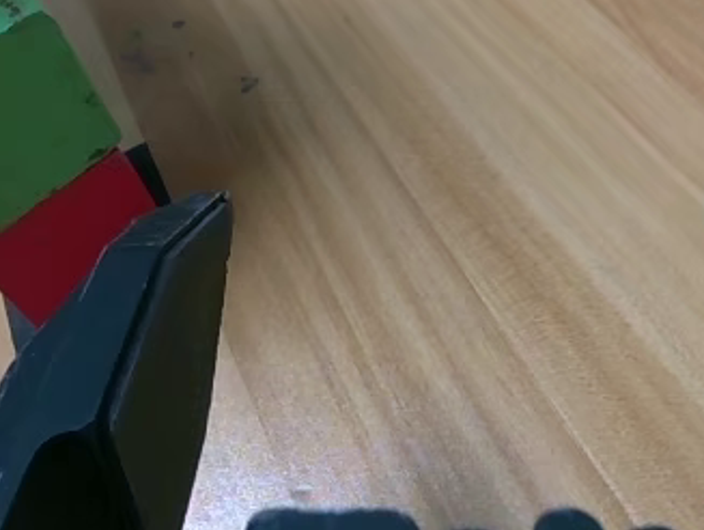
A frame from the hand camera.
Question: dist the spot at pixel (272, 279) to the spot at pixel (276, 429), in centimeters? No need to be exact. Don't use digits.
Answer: four centimetres

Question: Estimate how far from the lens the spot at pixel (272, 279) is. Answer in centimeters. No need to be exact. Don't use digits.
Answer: twenty-one centimetres

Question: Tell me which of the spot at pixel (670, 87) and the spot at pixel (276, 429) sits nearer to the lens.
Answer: the spot at pixel (276, 429)

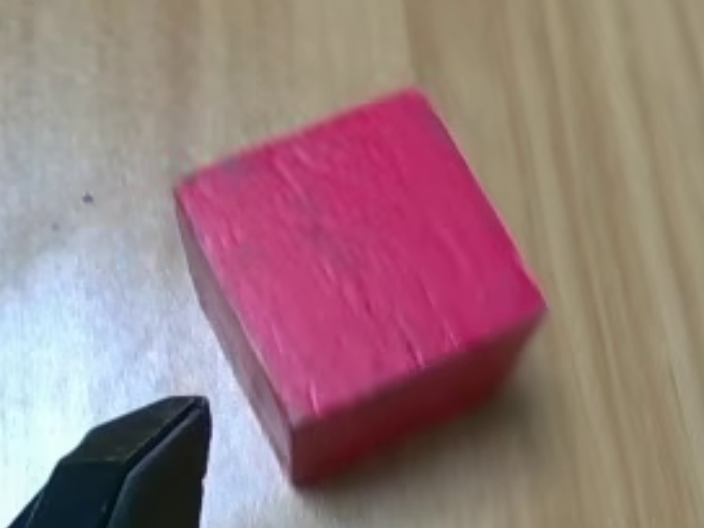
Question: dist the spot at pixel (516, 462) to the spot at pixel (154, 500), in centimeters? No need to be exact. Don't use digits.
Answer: eight centimetres

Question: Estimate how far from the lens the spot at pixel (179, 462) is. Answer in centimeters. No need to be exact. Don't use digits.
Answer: eleven centimetres

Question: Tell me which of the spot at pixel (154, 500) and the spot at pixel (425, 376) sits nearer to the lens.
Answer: the spot at pixel (154, 500)

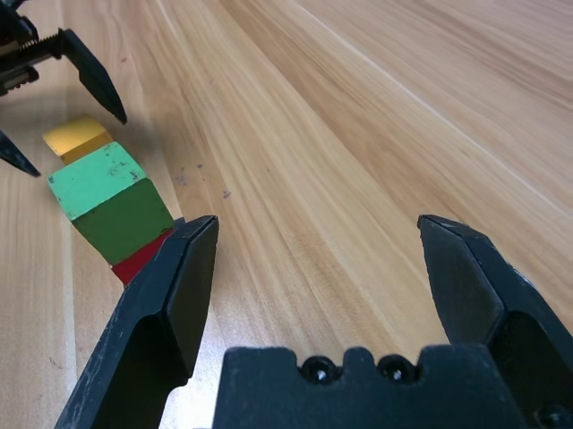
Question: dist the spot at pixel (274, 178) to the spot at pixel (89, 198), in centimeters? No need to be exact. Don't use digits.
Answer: fourteen centimetres

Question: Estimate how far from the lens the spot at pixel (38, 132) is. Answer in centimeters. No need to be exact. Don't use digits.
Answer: thirty-four centimetres

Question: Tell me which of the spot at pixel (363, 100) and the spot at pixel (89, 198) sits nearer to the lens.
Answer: the spot at pixel (89, 198)

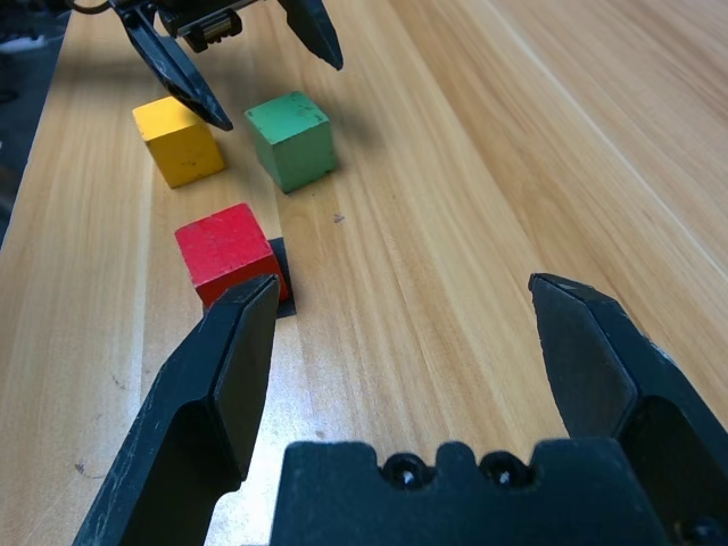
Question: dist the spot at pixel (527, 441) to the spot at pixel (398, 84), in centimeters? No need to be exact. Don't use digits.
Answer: twenty-eight centimetres

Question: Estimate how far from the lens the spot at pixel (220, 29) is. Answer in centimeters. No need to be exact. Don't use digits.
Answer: twenty-eight centimetres

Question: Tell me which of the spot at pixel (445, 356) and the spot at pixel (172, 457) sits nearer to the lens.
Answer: the spot at pixel (172, 457)

